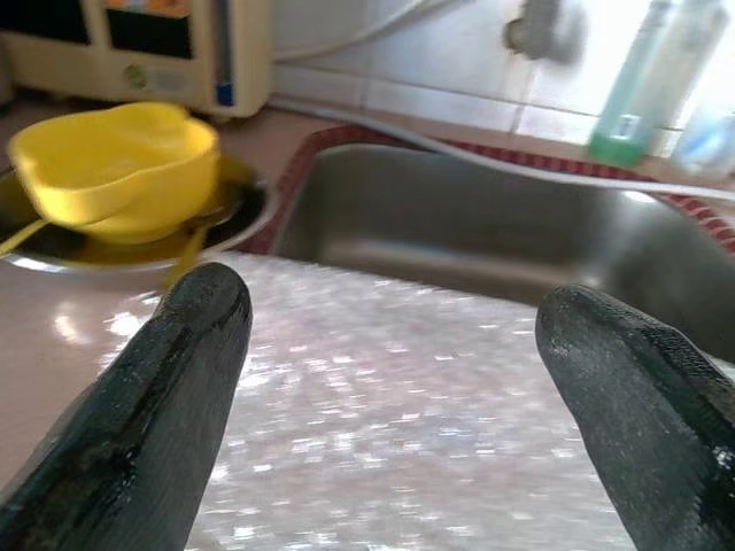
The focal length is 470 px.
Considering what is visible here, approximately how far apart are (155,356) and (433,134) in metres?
0.519

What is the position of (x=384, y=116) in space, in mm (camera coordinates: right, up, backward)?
(18, 193, -568)

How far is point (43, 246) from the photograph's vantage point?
254mm

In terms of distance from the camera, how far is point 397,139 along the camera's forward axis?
1.728ft

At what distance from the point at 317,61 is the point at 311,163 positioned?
18.7 cm

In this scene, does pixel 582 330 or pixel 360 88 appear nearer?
pixel 582 330

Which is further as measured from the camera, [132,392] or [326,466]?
[326,466]

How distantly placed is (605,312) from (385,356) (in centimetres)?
11.9

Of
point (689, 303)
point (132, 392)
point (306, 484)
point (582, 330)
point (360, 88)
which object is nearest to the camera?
point (132, 392)

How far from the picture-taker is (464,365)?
0.195 m

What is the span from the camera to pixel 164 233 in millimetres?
268

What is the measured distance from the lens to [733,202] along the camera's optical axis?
0.495 m

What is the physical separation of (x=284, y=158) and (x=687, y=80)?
17.22 inches

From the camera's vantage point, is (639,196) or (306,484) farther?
(639,196)

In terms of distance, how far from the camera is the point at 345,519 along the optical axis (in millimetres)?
148

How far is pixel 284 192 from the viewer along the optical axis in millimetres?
370

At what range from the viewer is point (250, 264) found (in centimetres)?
22.4

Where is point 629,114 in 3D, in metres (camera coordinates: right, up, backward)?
(0.295, 0.180, -0.518)

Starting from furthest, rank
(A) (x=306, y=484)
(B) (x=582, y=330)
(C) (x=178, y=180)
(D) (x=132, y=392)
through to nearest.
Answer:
(C) (x=178, y=180) → (A) (x=306, y=484) → (B) (x=582, y=330) → (D) (x=132, y=392)

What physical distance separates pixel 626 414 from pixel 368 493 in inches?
4.11

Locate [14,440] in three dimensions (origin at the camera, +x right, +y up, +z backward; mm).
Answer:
(-139, -65, -179)

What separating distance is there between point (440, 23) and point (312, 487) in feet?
1.729

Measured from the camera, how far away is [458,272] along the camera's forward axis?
58.4cm
